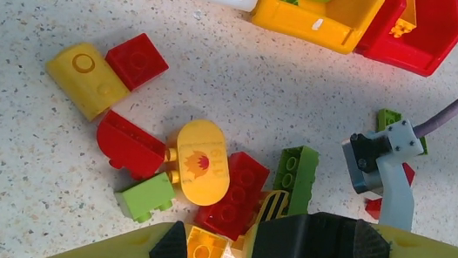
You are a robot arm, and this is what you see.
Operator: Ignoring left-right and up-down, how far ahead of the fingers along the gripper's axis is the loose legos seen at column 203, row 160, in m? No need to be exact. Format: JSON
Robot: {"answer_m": 0.14}
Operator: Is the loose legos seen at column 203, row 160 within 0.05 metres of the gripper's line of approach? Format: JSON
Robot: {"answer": false}
